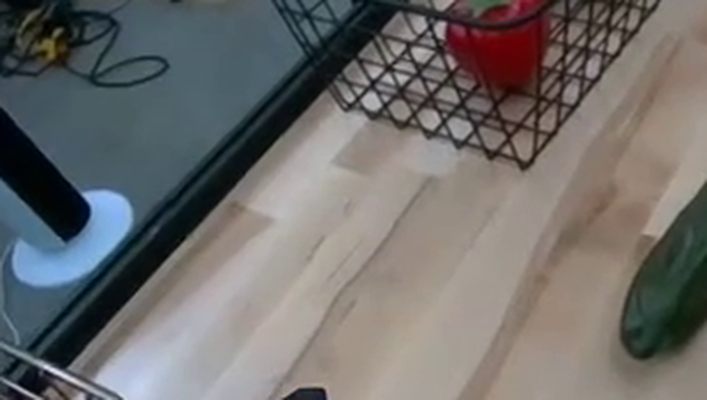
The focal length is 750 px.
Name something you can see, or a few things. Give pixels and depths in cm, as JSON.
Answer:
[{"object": "cucumber", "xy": [698, 260], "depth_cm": 33.7}]

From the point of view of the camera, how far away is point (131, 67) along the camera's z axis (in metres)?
2.558

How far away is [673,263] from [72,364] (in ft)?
1.161

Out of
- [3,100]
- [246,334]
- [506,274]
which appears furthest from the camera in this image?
[3,100]

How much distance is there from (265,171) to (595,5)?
0.884ft

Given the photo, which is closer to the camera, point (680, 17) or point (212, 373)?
point (212, 373)

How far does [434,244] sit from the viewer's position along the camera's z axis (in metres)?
0.444

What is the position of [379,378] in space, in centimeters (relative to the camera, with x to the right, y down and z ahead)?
(1.4, 9.4, 39.3)

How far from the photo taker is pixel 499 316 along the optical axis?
39.4 centimetres

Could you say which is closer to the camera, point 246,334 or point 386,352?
point 386,352

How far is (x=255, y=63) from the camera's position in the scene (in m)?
2.373

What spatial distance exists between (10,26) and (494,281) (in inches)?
115.35

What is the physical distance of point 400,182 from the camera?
49.1 cm

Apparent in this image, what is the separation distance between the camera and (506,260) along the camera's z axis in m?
0.418

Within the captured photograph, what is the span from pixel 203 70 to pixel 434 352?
2141 mm

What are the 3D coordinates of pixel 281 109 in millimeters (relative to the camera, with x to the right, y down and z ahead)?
(-48, -63, 562)

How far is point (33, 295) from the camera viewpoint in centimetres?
192.0

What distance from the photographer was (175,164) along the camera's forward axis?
2.146 meters
